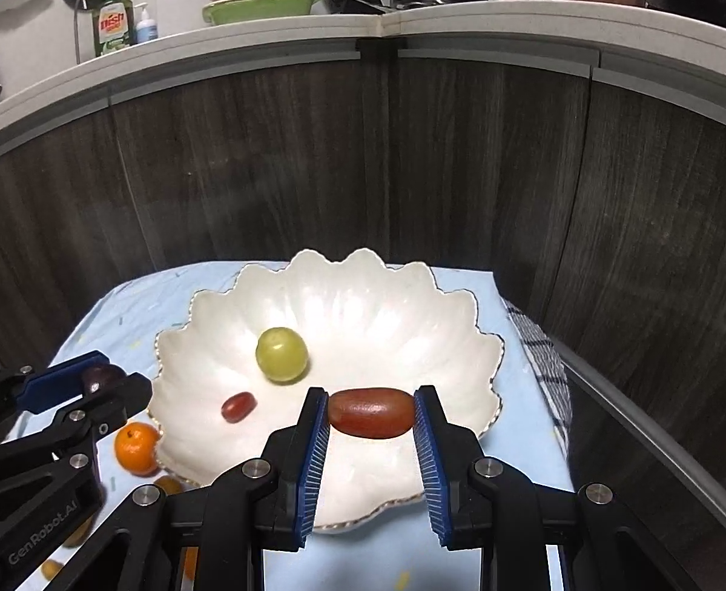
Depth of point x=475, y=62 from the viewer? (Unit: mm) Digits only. 382
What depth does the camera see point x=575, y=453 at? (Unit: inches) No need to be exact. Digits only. 17
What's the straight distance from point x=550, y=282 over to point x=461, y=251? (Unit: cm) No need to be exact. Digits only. 17
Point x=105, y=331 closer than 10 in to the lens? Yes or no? no
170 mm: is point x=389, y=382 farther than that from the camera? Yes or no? yes
